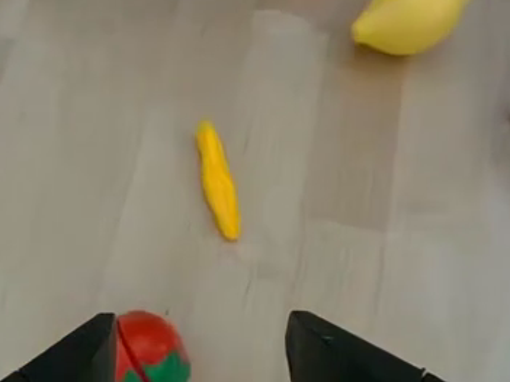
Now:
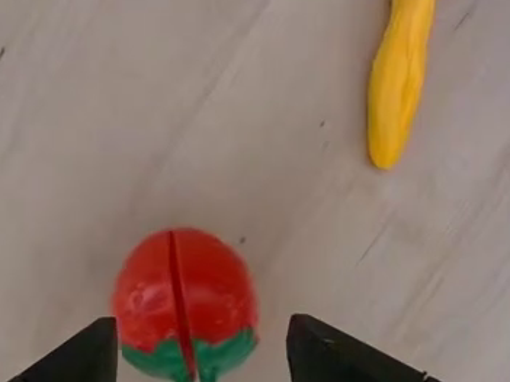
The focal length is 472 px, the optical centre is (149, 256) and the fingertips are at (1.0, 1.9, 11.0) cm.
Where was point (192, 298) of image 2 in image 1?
[138, 349]
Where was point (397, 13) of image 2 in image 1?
[205, 156]
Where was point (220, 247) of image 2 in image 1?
[152, 317]
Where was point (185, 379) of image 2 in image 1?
out of view
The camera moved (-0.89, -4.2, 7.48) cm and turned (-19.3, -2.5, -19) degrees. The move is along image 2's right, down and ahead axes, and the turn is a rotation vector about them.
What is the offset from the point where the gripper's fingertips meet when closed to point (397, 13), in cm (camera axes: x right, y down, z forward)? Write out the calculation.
Match in image 1: (205, 156)
Lens distortion: small
Corrected for the turn = (205, 156) rotated by (19.3, 2.5, 19) degrees = (297, 4)
Disparity in x = 297 - 397 = -100 px
Pixels from centre = 297 - 149 = 148 px
Depth = (focal length · move right - pixels from centre · move ahead) / disparity = (472 · (-0.89) - 148 · 7.48) / (-100) = (-420.08 - 1107.04) / (-100) = -1527.12 / (-100) = 15.3 cm
Right of the camera = (x - centre x) · depth / focal length = (397 - 149) · 15.3 / 472 = 8.0 cm
Down from the camera = (y - centre y) · depth / focal length = (13 - 256) · 15.3 / 472 = -7.9 cm
Offset = (right, down, depth) - fingertips = (8.0, -7.9, 15.3) - (1.0, 1.9, 11.0) = (7.0, -9.8, 4.3) cm
Would the fingertips close on that exact spot? no
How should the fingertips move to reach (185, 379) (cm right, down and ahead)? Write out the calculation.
Match in image 1: out of view, so can't triangulate
Estimated depth ≈ 12.2 cm
Right of the camera = (x - centre x) · depth / focal length = (185 - 149) · 12.2 / 472 = 0.9 cm
Down from the camera = (y - centre y) · depth / focal length = (379 - 256) · 12.2 / 472 = 3.2 cm
Offset = (right, down, depth) - fingertips = (0.9, 3.2, 12.2) - (1.0, 1.9, 11.0) = (-0.1, 1.3, 1.2) cm
Would the fingertips close on that exact spot? maybe
